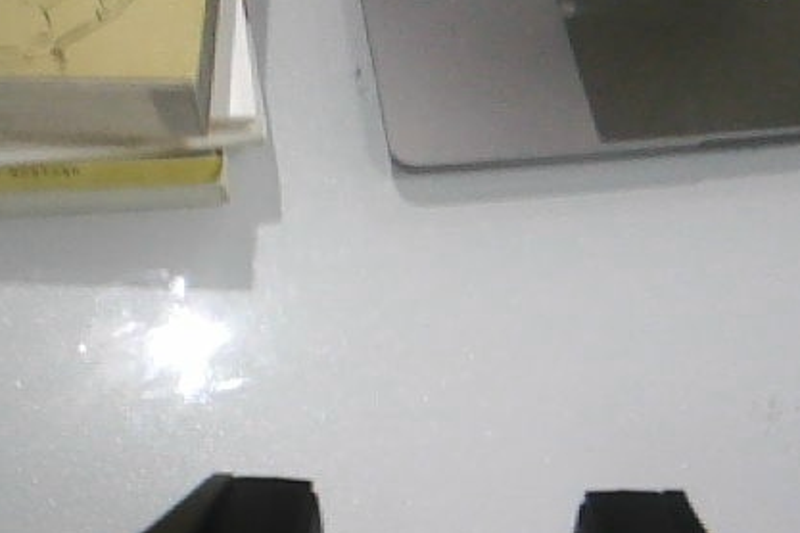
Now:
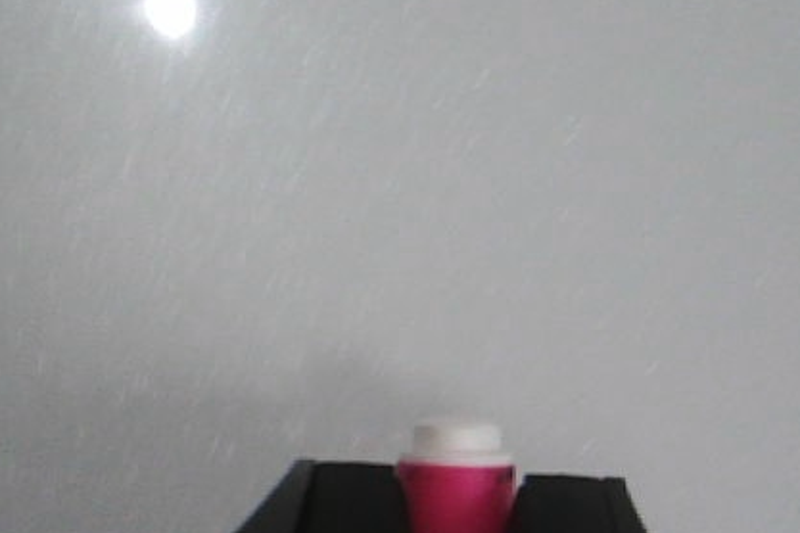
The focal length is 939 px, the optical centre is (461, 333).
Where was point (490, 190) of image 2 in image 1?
[398, 447]
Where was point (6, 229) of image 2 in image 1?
[172, 479]
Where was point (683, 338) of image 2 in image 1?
[497, 513]
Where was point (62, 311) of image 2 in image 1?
hidden
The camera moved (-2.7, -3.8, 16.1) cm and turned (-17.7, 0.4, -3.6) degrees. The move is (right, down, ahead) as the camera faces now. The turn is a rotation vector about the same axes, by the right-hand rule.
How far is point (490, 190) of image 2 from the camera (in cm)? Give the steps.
In image 1: (398, 447)
Lens distortion: small
Without the rotation = (398, 447) rotated by (17.7, -0.4, 3.6) degrees = (393, 150)
Disparity in x = 393 − 490 = -97 px
Pixels from centre = 393 − 461 = -68 px
Depth = (focal length × move right − pixels from centre × move ahead) ÷ disparity = (939 × (-2.7) − (-68) × 16.1) ÷ (-97) = (-2535.3 − (-1094.8)) ÷ (-97) = -1440.5 ÷ (-97) = 14.9 cm
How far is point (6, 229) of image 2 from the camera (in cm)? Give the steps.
In image 1: (172, 479)
Lens distortion: small
Without the rotation = (172, 479) rotated by (17.7, -0.4, 3.6) degrees = (164, 168)
Disparity in x = 164 − 6 = 158 px
Pixels from centre = 164 − 461 = -297 px
Depth = (focal length × move right − pixels from centre × move ahead) ÷ disparity = (939 × (-2.7) − (-297) × 16.1) ÷ 158 = (-2535.3 − (-4781.7)) ÷ 158 = 2246.4 ÷ 158 = 14.2 cm
